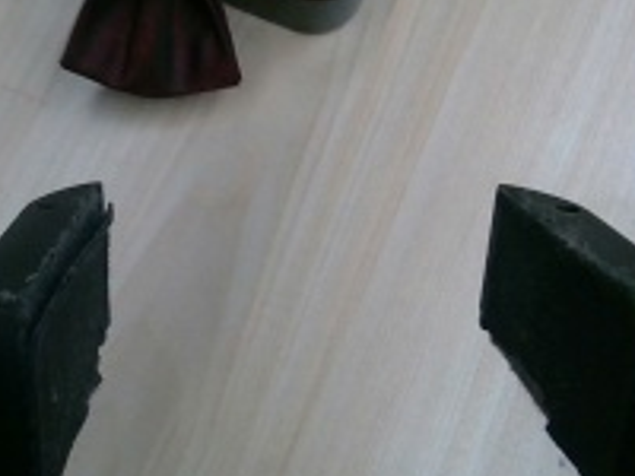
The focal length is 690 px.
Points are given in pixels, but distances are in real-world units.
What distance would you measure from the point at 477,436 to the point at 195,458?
3.66 inches

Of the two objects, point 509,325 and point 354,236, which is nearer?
point 509,325

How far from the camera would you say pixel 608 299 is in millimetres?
79

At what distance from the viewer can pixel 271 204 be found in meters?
0.241

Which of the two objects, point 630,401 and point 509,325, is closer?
point 630,401

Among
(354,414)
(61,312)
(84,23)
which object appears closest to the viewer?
(61,312)

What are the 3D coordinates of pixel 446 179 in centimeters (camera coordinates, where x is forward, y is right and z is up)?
(24.6, 4.4, 2.1)

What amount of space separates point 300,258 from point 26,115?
111mm

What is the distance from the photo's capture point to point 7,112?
0.237 m

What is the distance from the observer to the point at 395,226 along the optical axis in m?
0.243

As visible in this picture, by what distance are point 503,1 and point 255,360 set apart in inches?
6.19

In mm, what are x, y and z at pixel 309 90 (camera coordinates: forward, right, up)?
(246, -3, 53)

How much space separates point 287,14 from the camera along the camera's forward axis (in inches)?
9.25

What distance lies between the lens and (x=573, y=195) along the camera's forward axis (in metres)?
0.249

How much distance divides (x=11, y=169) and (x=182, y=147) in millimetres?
62

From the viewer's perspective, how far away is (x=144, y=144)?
9.42 inches

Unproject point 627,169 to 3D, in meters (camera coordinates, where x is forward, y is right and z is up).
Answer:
(0.252, 0.107, 0.024)

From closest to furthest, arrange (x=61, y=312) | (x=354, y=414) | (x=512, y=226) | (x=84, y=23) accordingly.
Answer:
(x=61, y=312)
(x=512, y=226)
(x=84, y=23)
(x=354, y=414)

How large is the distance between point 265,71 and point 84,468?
15.0 centimetres

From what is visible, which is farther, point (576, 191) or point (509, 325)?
point (576, 191)

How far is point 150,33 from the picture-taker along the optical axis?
8.43 inches

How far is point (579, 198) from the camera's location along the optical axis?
0.818ft

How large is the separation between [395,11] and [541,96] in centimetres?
6.0
